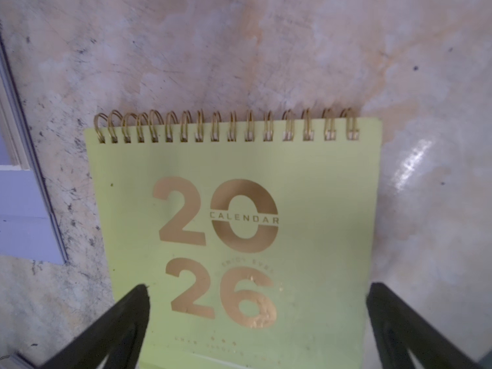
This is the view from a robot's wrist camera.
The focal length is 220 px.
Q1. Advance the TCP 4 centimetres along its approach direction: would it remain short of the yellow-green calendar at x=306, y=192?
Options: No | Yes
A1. No

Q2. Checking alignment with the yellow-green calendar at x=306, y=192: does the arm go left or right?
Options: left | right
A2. right

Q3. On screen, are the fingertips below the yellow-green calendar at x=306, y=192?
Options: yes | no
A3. yes

